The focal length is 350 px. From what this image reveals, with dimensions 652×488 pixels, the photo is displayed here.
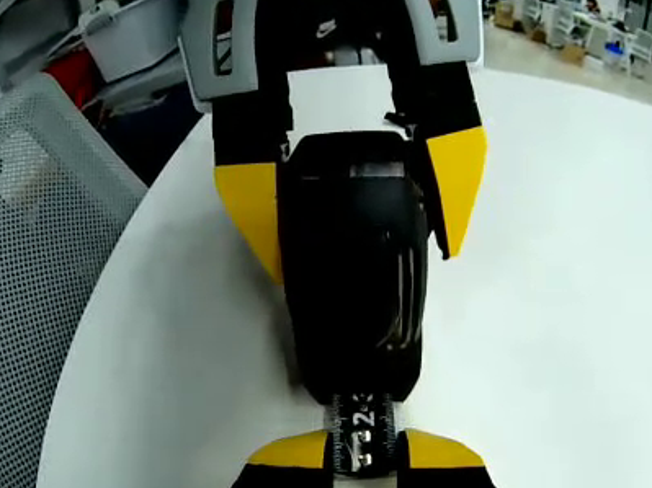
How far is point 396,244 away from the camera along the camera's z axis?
0.094 metres

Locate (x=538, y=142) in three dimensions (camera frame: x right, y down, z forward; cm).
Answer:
(18.8, -9.5, 26.0)

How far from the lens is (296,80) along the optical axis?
1.433ft

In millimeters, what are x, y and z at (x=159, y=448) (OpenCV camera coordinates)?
(-80, 91, 126)

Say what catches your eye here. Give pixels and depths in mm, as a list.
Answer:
- pale numbered steel blade (360, 420): 115 mm

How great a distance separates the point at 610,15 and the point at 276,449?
5566 mm

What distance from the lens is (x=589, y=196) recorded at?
204 millimetres

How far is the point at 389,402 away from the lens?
0.394 feet

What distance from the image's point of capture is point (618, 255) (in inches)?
6.43

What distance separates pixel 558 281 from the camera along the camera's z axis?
160 mm

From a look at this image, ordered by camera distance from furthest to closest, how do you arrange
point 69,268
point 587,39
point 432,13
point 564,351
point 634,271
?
point 587,39 > point 69,268 > point 634,271 > point 564,351 > point 432,13

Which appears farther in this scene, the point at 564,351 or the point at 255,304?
the point at 255,304

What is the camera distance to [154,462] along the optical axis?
0.120 metres

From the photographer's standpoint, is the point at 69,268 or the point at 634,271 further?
the point at 69,268

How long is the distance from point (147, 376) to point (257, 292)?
7.6 centimetres

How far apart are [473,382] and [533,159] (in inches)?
7.94

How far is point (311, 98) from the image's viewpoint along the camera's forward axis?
381mm

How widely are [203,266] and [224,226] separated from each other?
0.118 ft
